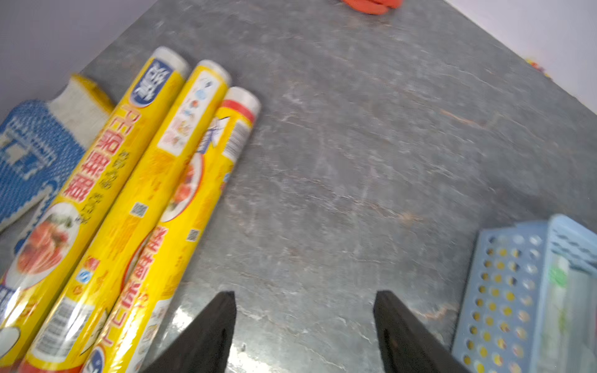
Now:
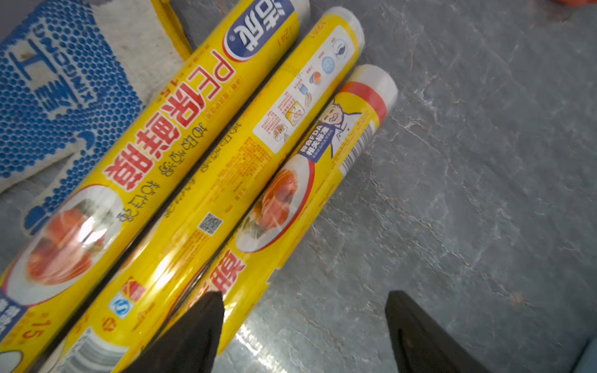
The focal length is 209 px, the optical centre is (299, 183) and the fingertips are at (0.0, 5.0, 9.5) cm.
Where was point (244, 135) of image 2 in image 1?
[152, 149]
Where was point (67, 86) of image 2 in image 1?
[34, 156]
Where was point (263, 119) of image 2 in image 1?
[163, 137]
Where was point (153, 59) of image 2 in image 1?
[91, 123]
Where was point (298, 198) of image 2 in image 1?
[196, 178]
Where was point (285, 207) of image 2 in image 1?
[187, 186]
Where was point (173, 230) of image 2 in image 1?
[114, 219]
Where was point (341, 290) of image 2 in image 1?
[261, 244]
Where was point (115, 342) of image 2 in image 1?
[82, 302]
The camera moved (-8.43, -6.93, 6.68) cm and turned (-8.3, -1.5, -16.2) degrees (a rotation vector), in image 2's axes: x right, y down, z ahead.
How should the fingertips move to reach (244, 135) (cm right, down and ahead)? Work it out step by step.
Same point in image 1: (152, 149)
Lens distortion: small
With the camera's turn undone = (152, 149) rotated by (8.3, 1.5, 16.2) degrees = (173, 77)
Disparity in x = 173 - 244 = -71 px
Pixels from centre = 173 - 299 = -126 px
Depth = (focal length × move right - pixels from centre × move ahead) / disparity = (209 × (-8.43) - (-126) × 6.68) / (-71) = (-1761.87 - (-841.68)) / (-71) = -920.19 / (-71) = 13.0 cm
Right of the camera ≈ -3.4 cm
Down from the camera ≈ -2.8 cm
From the fingertips = (right, down, depth) - fingertips = (-3.4, -2.8, 13.0) - (0.0, 5.0, 9.5) = (-3.4, -7.8, 3.5) cm
Between the fingers? no
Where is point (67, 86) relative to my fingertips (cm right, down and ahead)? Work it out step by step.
Same point in image 1: (34, 156)
Lens distortion: small, but non-square pixels can throw off triangulation
Estimated depth ≈ 13.9 cm
Right of the camera ≈ -15.5 cm
Down from the camera ≈ -6.1 cm
From the fingertips = (right, down, depth) - fingertips = (-15.5, -6.1, 13.9) - (0.0, 5.0, 9.5) = (-15.5, -11.1, 4.4) cm
Between the fingers? no
